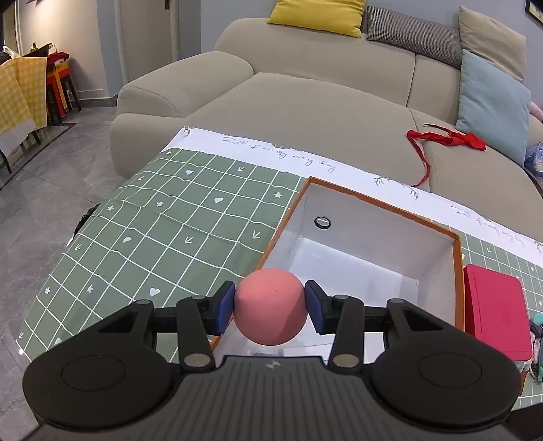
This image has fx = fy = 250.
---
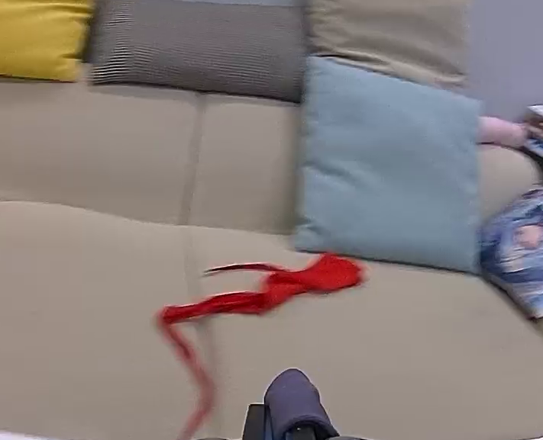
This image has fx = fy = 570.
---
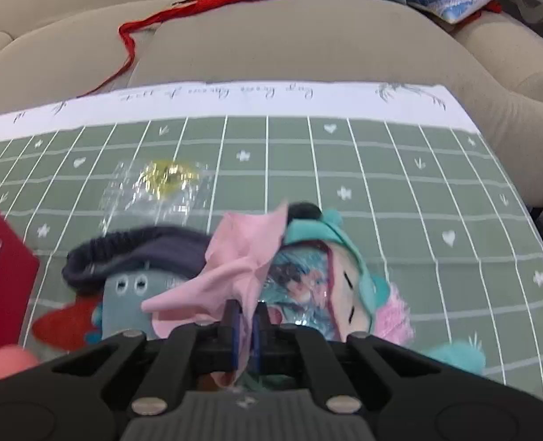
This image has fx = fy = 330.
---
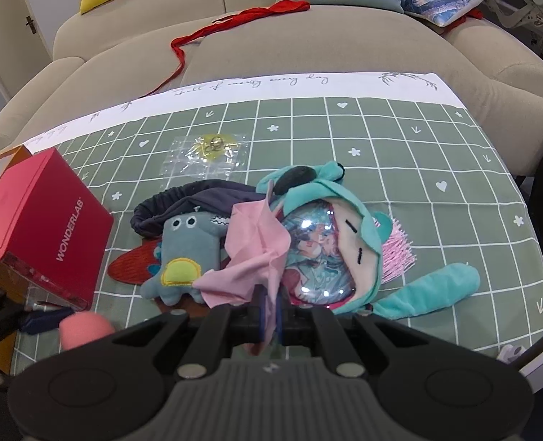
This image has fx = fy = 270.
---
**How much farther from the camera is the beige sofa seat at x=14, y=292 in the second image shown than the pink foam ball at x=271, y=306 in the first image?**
65.8 centimeters

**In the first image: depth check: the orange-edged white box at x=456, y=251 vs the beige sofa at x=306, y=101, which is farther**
the beige sofa

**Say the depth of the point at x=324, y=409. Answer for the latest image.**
4.3 centimeters

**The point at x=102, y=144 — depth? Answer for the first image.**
133.5 centimeters

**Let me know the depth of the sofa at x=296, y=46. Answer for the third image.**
49.9 centimeters

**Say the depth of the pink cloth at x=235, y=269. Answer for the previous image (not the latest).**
13.4 centimeters

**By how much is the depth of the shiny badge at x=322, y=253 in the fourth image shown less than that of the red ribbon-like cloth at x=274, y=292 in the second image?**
72.1 centimeters

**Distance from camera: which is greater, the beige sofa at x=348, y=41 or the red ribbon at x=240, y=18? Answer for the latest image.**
the red ribbon

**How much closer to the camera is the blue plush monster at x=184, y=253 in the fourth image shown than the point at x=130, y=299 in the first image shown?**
10.1 centimeters

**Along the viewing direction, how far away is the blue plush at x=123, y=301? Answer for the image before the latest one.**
18.0 centimeters

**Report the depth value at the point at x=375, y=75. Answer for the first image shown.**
90.0 centimeters

